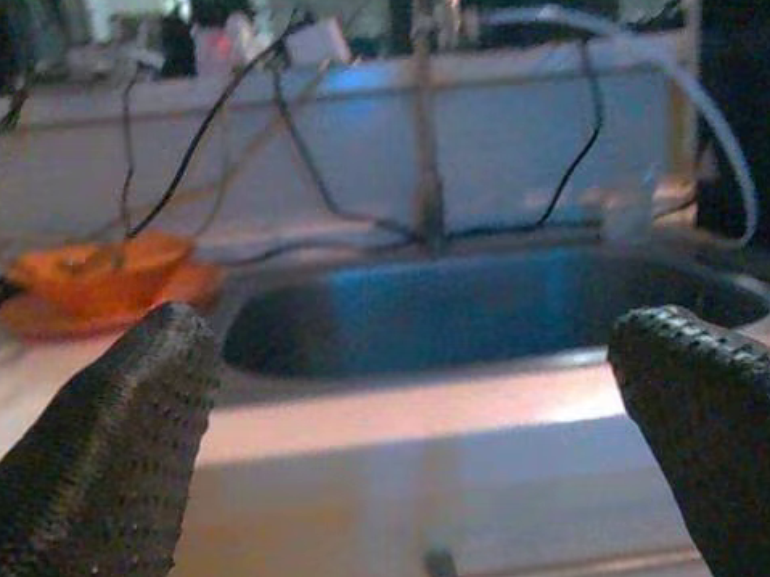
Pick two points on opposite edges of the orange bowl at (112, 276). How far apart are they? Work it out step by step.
Physical size ≈ 14.0 cm
Edges: (27, 290), (181, 266)
Size in the image = √((181 - 27)² + (290 - 266)²) = 156 px
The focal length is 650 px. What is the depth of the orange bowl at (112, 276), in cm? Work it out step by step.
Distance = focal length × physical size / size in the image = 650 × 14.0 / 156 = 58.3 cm
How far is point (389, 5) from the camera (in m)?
0.874
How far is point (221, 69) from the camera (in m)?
0.796
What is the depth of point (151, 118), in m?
0.762
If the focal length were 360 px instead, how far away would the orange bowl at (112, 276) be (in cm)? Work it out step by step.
Distance = focal length × physical size / size in the image = 360 × 14.0 / 156 = 32.3 cm
